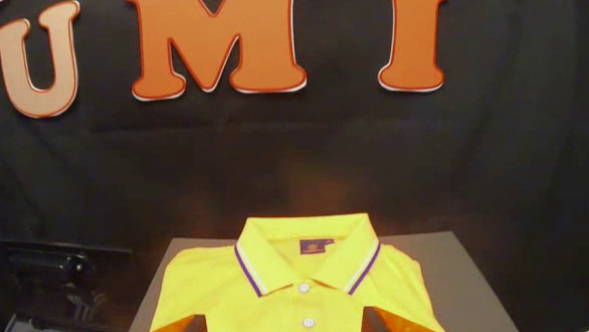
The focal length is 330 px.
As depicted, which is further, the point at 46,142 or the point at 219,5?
the point at 46,142

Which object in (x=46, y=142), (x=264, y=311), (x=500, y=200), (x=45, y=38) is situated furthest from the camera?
(x=500, y=200)

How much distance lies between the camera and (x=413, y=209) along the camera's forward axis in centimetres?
83.3

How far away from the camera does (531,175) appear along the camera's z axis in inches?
31.79

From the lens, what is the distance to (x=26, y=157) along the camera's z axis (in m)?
0.711

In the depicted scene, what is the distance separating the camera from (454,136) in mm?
753

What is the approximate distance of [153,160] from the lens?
729mm

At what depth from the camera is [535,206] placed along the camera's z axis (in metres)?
0.858

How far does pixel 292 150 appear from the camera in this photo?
74.2 centimetres

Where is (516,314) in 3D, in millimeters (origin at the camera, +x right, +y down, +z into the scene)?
(797, 580, 855)

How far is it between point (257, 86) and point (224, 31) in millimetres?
152

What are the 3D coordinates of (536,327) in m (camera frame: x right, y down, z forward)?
(0.822, 0.593, 0.743)

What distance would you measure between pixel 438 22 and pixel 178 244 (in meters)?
0.732

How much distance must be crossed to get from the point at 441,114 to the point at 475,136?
0.127 metres

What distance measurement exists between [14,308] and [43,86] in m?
0.612

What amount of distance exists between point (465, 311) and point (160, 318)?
0.323m

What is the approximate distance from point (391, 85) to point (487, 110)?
0.280 meters

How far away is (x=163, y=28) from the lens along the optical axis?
601 millimetres

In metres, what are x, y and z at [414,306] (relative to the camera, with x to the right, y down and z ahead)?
(0.119, 0.155, 0.280)

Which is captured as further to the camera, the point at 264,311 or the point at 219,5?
the point at 219,5

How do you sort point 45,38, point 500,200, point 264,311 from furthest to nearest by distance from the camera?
point 500,200
point 45,38
point 264,311

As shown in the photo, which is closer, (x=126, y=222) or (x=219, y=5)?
(x=219, y=5)

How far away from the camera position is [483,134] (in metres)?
0.754
